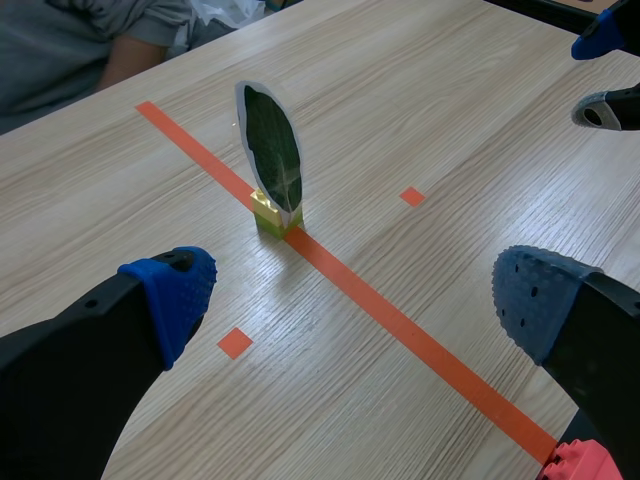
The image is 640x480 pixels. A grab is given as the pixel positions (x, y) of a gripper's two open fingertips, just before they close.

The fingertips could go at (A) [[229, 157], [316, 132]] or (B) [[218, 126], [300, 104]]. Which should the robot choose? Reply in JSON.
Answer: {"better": "B", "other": "misses"}

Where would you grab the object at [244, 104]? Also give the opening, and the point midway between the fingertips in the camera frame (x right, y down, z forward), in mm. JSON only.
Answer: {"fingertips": [[225, 134], [296, 106]], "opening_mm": 56, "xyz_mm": [-44, -91, 280]}

